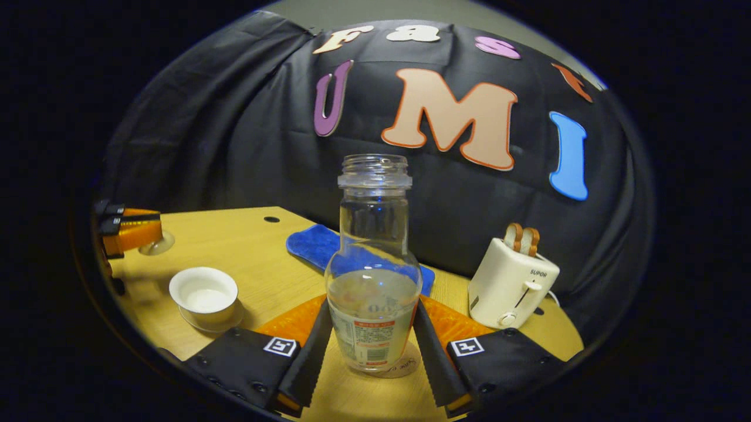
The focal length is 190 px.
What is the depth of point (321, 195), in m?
0.657
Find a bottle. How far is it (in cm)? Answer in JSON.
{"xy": [374, 276], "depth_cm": 9.7}
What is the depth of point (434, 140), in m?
0.463
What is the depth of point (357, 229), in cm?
9.9
